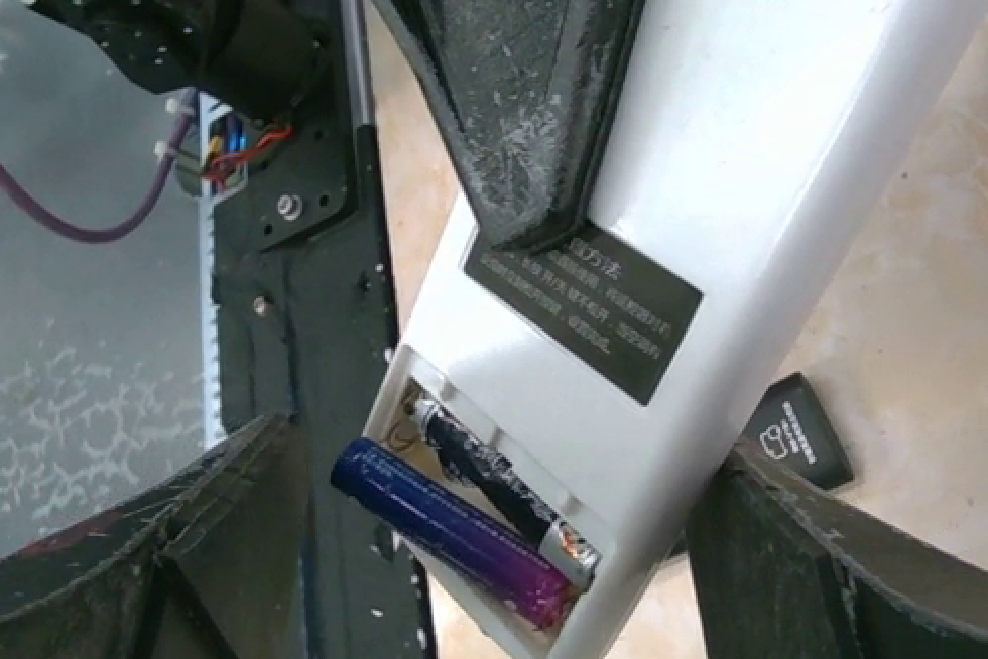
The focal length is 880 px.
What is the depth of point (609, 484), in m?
0.116
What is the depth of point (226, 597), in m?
0.107
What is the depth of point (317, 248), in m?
0.444
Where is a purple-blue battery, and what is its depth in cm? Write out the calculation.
Pixel: (428, 512)
Endpoints: (342, 455), (568, 608)
Size in the image = √((568 − 342)² + (608 − 455)²) = 273 px
Actual size ≈ 4.3 cm
Distance from the camera = focal length × actual size ÷ size in the image = 880 × 4.3 ÷ 273 = 13.9 cm
